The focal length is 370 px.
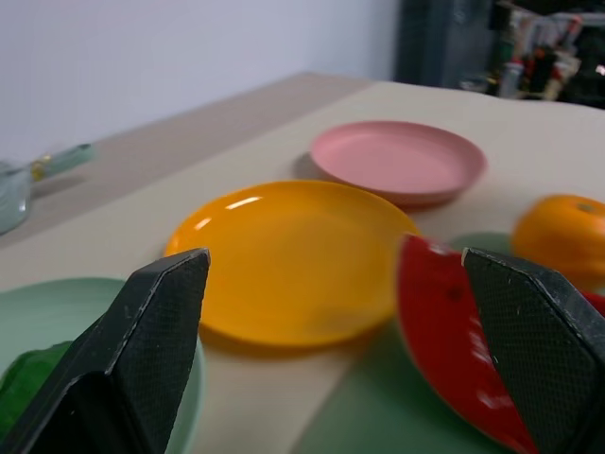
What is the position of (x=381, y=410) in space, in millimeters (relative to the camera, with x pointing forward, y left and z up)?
(190, -40, -94)

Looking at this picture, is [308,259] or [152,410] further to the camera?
[308,259]

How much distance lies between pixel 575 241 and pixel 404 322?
13.4 centimetres

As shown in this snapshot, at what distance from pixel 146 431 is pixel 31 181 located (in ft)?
1.458

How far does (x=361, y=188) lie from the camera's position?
36.7cm

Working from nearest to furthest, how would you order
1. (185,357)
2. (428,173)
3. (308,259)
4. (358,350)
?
(185,357), (358,350), (308,259), (428,173)

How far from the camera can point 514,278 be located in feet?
0.255

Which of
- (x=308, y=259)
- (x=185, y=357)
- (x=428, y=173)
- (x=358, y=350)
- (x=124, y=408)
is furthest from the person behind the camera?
(x=428, y=173)

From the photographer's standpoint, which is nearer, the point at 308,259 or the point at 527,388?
the point at 527,388

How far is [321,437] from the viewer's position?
0.593 ft

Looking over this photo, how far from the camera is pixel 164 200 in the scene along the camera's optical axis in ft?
1.320

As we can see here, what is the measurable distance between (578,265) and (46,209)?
1.603ft

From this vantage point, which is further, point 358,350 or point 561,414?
point 358,350

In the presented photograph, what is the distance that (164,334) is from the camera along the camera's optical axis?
0.232ft

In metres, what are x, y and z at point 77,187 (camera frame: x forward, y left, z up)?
(0.443, 0.272, 0.049)

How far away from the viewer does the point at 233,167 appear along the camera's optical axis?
1.519 feet

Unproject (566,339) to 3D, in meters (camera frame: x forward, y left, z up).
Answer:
(0.063, -0.045, -0.019)

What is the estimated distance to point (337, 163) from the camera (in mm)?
446

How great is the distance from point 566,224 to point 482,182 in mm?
165

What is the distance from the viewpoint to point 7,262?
12.82 inches

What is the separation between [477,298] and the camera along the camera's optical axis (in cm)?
9.5

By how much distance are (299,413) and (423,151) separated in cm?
36.8

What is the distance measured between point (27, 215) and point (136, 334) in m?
0.430
